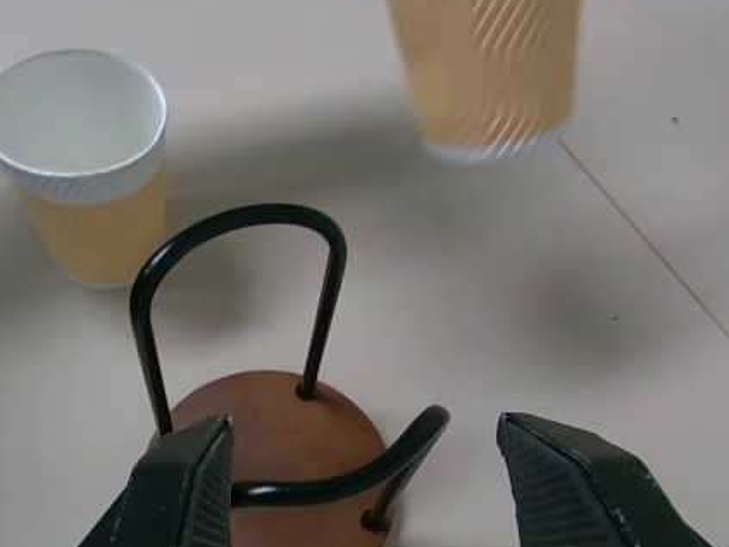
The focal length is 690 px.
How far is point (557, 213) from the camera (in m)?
0.38
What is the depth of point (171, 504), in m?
0.07
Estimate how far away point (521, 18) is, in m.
0.21
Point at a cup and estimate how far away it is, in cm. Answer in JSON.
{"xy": [71, 116], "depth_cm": 30.0}
